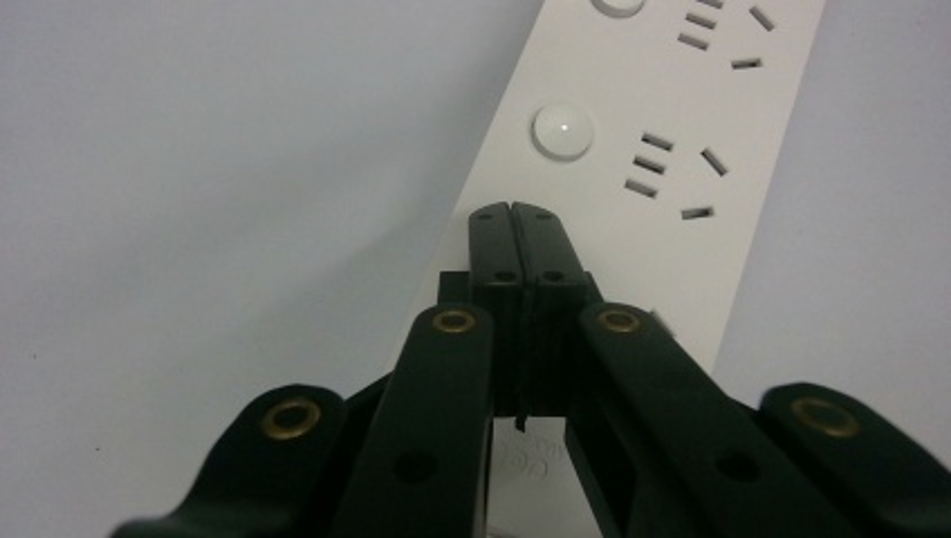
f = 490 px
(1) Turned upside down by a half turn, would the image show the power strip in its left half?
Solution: yes
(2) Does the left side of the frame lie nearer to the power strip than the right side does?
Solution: no
